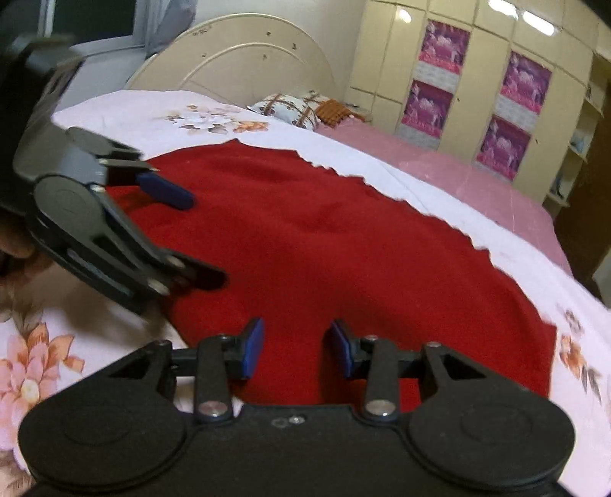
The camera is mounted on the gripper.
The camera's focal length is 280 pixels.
Q: Can you see whether the cream headboard at (236, 65) or the spot at pixel (255, 304) is farther from the camera?
A: cream headboard at (236, 65)
Q: Depth estimate for the spot at pixel (162, 49), please. I need it in inches. Number only.
A: 35.5
Q: The spot at pixel (113, 257) vs the spot at pixel (434, 262), which is nearer the lens?
A: spot at pixel (113, 257)
